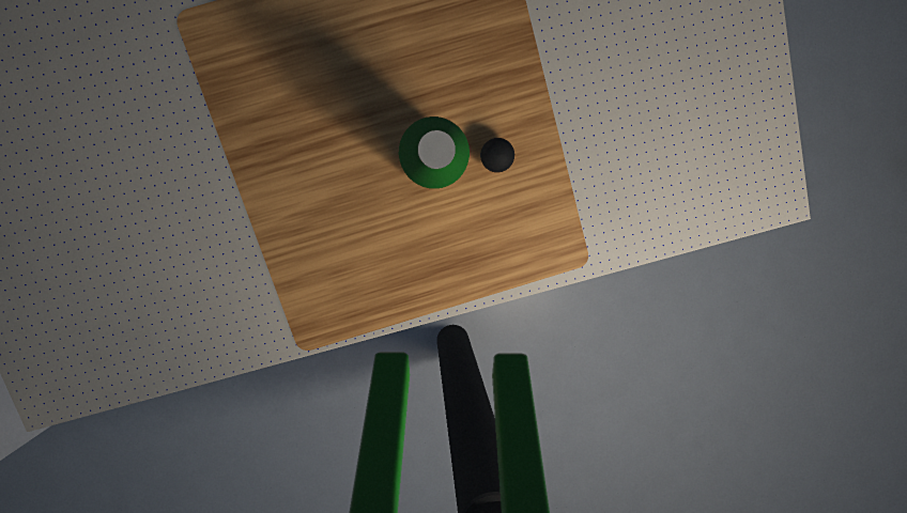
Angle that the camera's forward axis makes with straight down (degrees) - 10 degrees
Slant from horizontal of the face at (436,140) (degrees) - 0 degrees
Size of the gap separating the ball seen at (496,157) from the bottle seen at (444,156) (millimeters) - 25mm
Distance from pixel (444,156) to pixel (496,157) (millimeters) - 166mm
